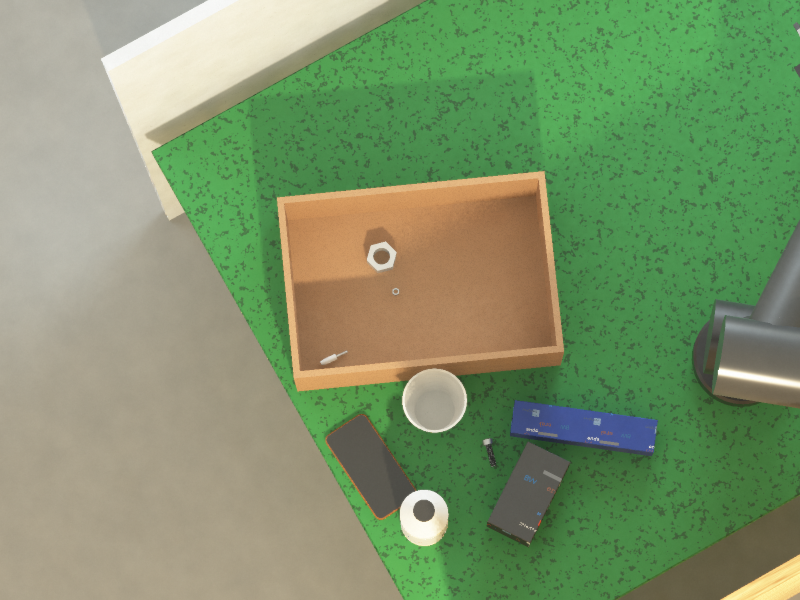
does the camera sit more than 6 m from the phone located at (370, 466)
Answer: no
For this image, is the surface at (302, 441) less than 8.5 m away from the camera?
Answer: yes
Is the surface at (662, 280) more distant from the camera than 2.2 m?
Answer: yes
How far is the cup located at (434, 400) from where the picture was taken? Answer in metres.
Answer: 4.4 m.
